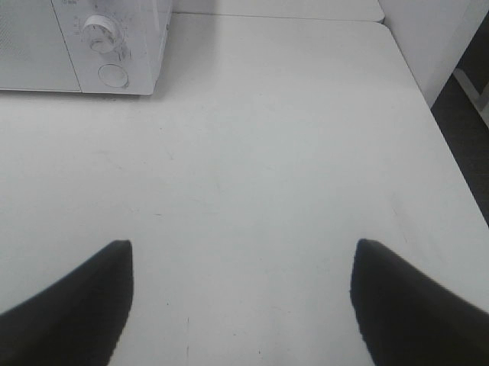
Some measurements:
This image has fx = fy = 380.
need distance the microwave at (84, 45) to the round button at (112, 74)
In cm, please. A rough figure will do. 5 centimetres
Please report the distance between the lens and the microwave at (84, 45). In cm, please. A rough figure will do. 45 centimetres
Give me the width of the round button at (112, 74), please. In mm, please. 36 millimetres
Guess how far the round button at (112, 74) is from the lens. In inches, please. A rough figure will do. 19 inches
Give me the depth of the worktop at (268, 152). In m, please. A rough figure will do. 0.47 metres
